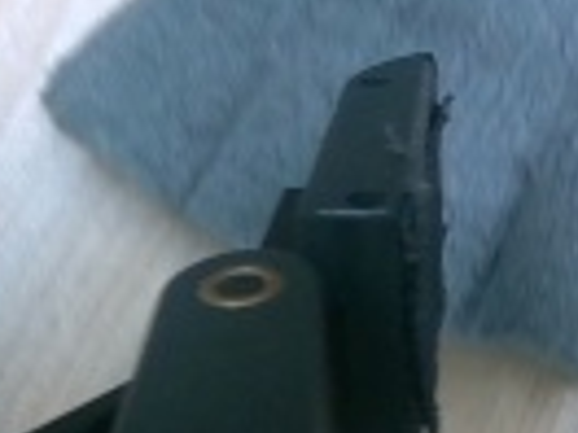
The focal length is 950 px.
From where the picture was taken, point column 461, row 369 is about 14.7 cm away.
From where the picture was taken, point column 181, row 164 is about 14.3 cm away.
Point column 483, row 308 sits 13.1 cm from the camera.
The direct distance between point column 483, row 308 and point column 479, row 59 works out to 3.8 cm.
